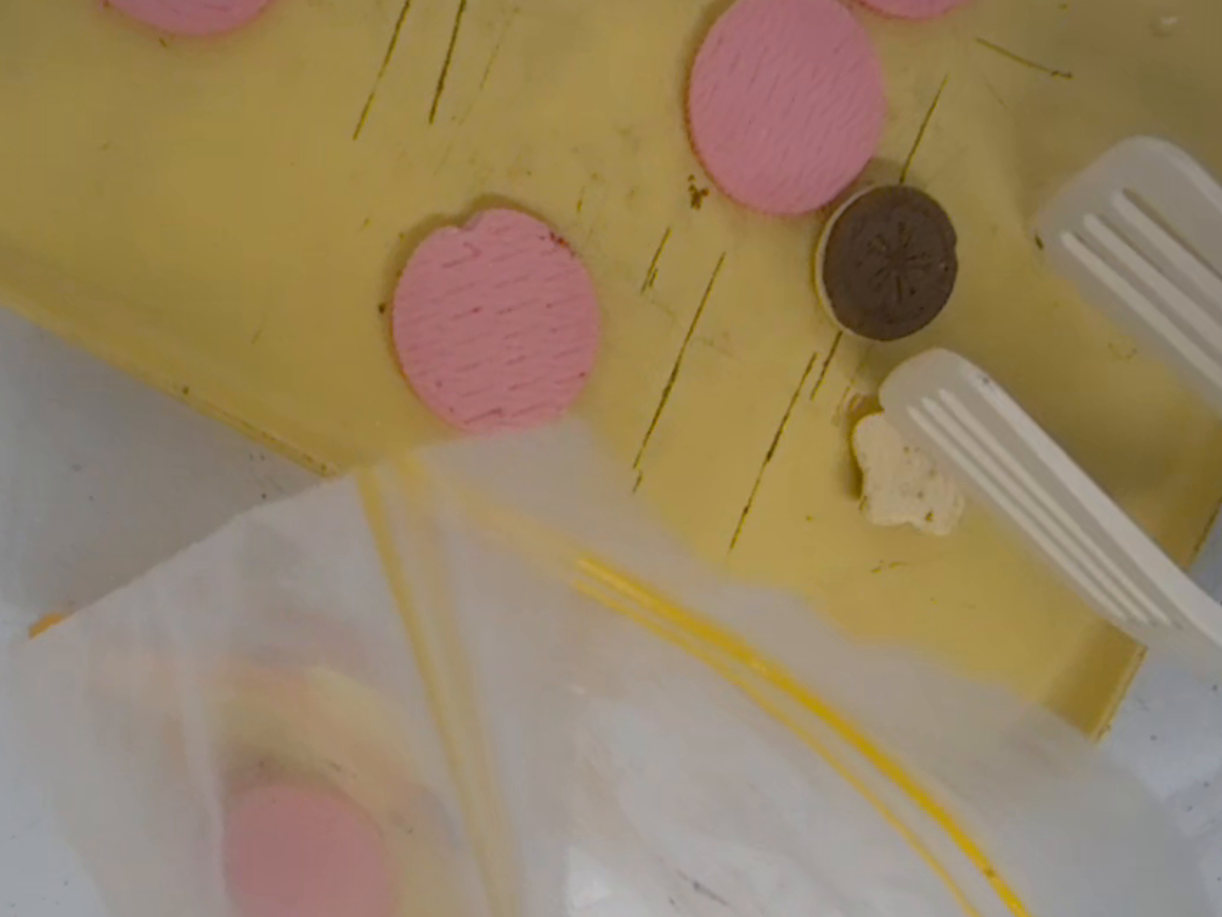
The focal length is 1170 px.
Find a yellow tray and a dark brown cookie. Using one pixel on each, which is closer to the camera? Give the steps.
Yellow tray: at (192, 196), depth ≈ 22.6 cm
Dark brown cookie: at (891, 233), depth ≈ 25.1 cm
Depths: 22.6 < 25.1
Answer: yellow tray
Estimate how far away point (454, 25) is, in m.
0.23
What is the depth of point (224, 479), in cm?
24.0
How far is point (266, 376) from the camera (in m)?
0.23
